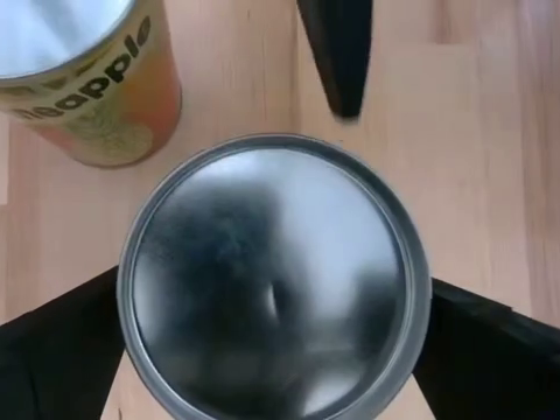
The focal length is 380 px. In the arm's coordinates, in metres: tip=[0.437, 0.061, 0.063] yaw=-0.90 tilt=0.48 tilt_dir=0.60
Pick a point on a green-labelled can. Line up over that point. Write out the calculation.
Green-labelled can: pixel (273, 274)
Spot straight below the gripper: (265, 275)
Gap right in the image ≈ -0.002 m
Gap up in the image ≈ 0.003 m
Image right, in the arm's axes = (cos(yaw), sin(yaw)) = (cos(-0.90), sin(-0.90)) = (0.622, -0.783)
Image up, in the arm's axes = (-sin(yaw), cos(yaw)) = (0.783, 0.622)
Move = gap right × image right + gap up × image up = -0.002 × (0.622, -0.783) + 0.003 × (0.783, 0.622) = (0.001, 0.003) m
Target = tip + move = (0.437, 0.061) + (0.001, 0.003) = (0.438, 0.064) m
Distance to move = √(0.001² + 0.003²) = 0.003 m
Lined up before the move (within 0.02 m)? 0.003 < 0.02, so yes
